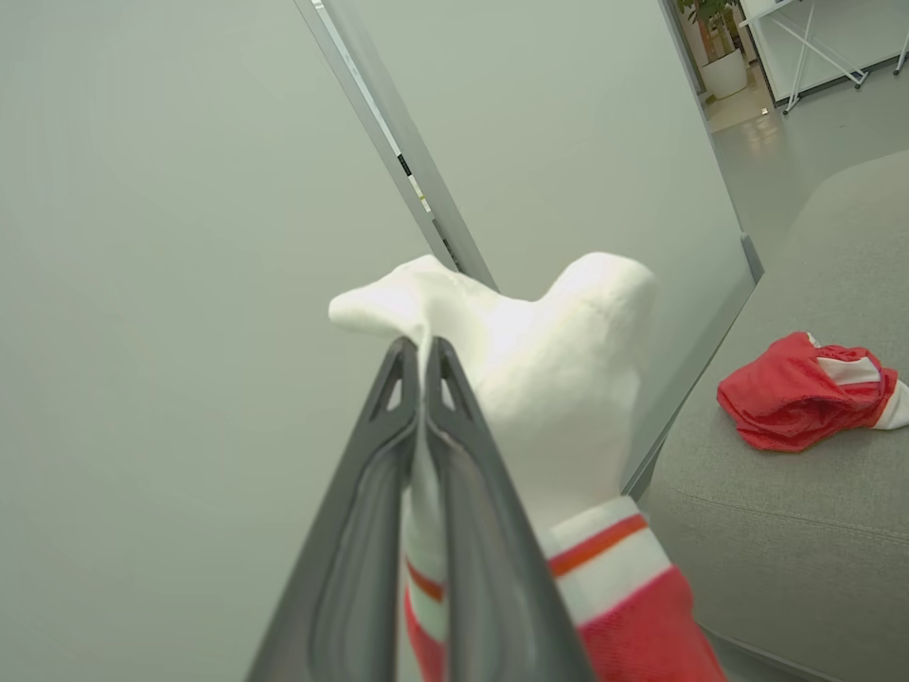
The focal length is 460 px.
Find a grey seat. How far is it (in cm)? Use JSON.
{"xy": [837, 543], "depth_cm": 42.8}
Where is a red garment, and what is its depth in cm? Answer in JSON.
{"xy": [811, 391], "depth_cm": 45.2}
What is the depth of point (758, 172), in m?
2.271
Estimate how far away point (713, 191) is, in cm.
117.4
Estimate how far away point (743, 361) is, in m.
0.664
